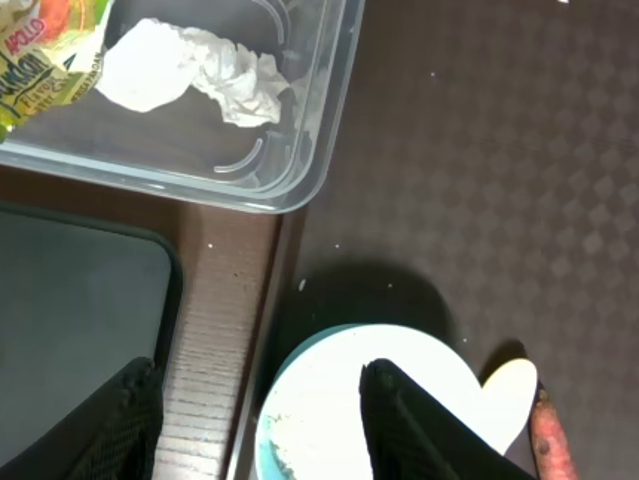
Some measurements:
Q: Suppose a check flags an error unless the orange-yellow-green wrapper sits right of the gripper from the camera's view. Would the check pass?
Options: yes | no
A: no
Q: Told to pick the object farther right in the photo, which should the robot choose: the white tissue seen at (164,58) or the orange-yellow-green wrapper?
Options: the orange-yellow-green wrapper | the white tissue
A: the white tissue
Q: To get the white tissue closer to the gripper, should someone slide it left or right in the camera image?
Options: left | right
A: right
